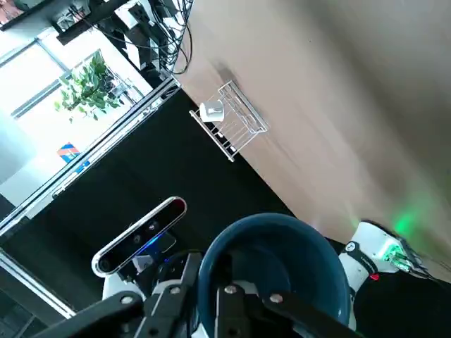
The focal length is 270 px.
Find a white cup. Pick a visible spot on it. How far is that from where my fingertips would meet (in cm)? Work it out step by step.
Where the fingertips would meet: at (211, 265), depth ≈ 15.6 cm
White cup: at (212, 109), depth ≈ 96.2 cm
Ahead = object depth - fingertip depth = 96.2 - 15.6 = 80.6 cm
Right of the fingertips ≈ -4.1 cm
Down from the fingertips ≈ -26.9 cm
Straight-line distance = √(ahead² + right² + down²) = √(80.6² + (-4.1)² + (-26.9)²) = 85.1 cm
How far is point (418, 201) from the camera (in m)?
0.696
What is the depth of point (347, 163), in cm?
81.2
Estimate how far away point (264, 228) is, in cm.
15.2
